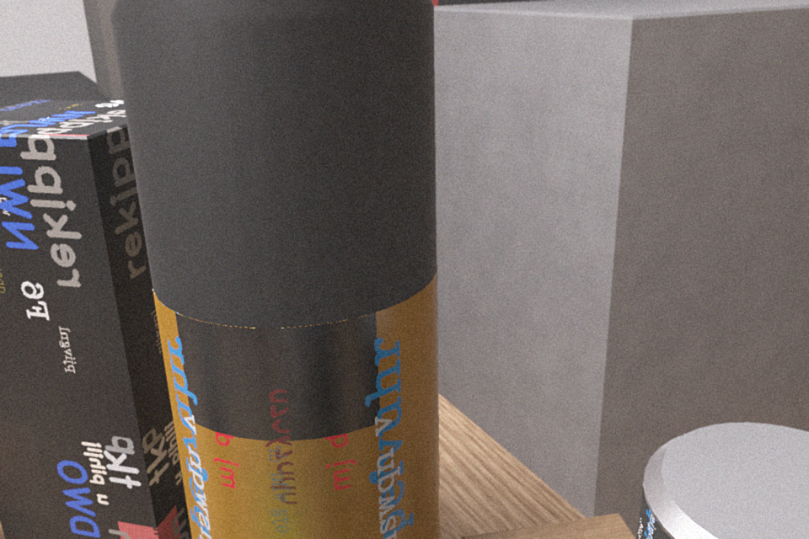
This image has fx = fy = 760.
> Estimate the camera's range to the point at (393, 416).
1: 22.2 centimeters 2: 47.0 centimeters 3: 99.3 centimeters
1
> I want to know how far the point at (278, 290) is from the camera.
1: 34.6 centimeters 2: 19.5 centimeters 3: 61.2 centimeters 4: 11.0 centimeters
2
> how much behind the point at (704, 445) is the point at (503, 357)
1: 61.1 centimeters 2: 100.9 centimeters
2
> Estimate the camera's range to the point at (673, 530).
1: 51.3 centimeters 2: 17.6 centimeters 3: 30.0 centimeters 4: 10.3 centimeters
2
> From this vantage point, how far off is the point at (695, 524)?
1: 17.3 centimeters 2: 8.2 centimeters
1
